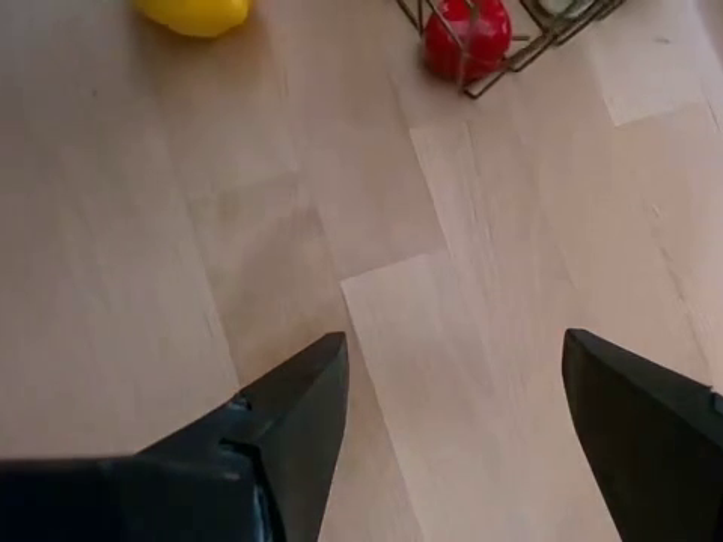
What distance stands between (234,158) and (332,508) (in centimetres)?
14.4

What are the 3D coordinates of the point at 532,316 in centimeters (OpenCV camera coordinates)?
(7.3, 2.0, 20.4)

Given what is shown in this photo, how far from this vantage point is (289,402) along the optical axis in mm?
73

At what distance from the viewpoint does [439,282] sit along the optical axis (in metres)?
0.204

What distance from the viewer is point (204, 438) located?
6.4 centimetres

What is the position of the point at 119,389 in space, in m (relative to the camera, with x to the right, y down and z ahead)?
(-0.089, 0.044, 0.190)

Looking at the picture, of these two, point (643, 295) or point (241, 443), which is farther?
point (643, 295)

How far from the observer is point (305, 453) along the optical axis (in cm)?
7.6

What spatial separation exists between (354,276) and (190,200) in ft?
0.237

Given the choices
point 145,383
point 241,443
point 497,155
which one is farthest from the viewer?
point 497,155

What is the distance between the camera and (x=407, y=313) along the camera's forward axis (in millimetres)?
201

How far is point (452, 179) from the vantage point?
8.33 inches

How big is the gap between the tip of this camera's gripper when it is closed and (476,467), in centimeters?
10.7

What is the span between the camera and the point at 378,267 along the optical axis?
20.3cm

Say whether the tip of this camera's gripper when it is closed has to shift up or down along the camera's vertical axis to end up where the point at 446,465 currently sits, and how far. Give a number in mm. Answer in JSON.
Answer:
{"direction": "down", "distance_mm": 59}

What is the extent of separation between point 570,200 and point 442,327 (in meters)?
0.083

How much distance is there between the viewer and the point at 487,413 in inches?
7.71

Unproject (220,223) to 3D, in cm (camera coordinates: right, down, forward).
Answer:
(-5.6, -1.9, 20.2)

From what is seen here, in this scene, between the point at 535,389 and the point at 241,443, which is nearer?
the point at 241,443

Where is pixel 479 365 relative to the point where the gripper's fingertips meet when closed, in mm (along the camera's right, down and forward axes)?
(28, 20, 92)

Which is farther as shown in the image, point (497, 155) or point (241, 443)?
point (497, 155)

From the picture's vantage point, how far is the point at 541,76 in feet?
0.729

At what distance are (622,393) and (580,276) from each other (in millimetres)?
143

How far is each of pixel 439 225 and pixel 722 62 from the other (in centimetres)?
17.3

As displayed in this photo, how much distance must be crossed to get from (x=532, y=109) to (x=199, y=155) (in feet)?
0.484

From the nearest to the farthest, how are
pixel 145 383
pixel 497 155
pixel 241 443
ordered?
pixel 241 443, pixel 145 383, pixel 497 155

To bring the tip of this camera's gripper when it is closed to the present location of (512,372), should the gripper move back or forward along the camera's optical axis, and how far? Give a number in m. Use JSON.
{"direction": "forward", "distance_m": 0.092}
